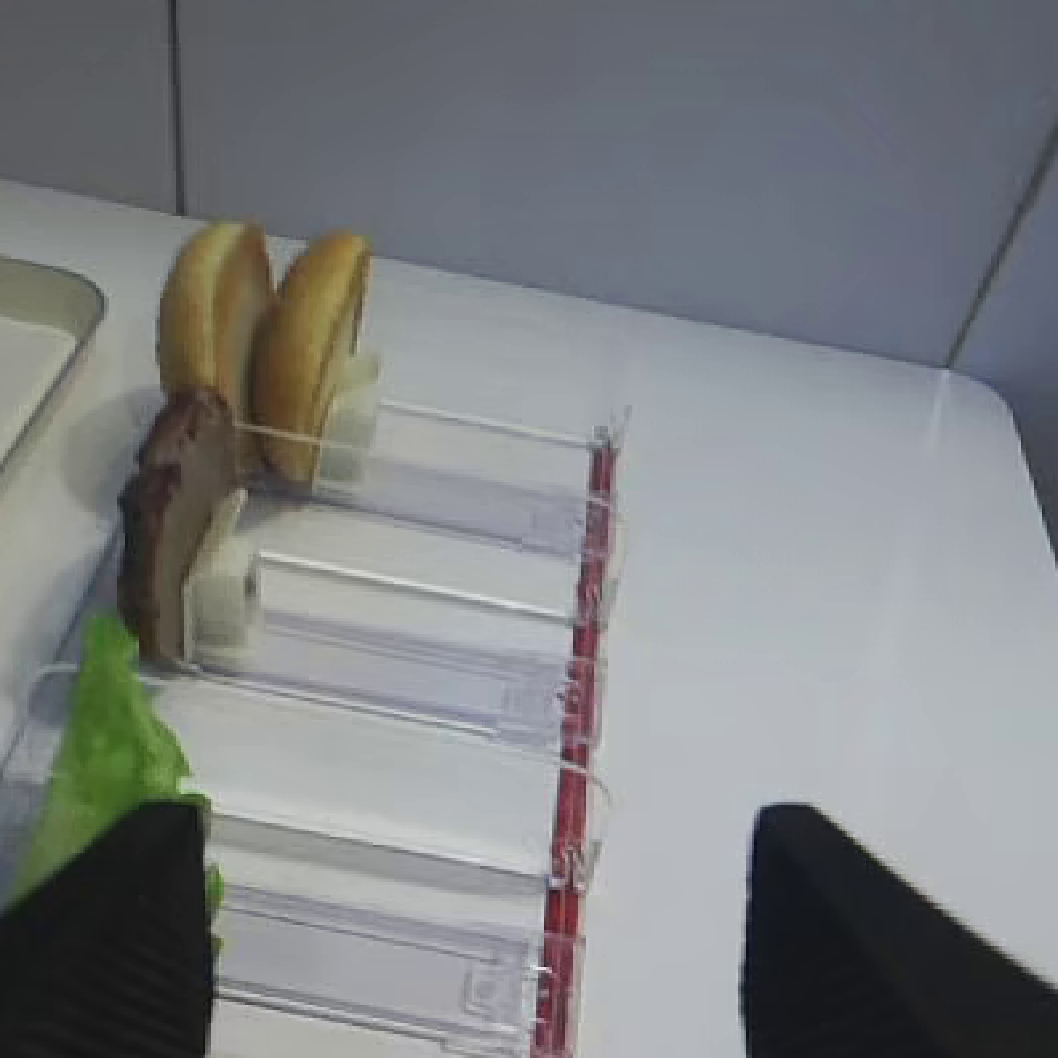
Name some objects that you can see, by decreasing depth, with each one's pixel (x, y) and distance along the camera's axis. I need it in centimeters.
brown burger patty: [187, 462], 40.1 cm
green lettuce leaf: [115, 755], 31.3 cm

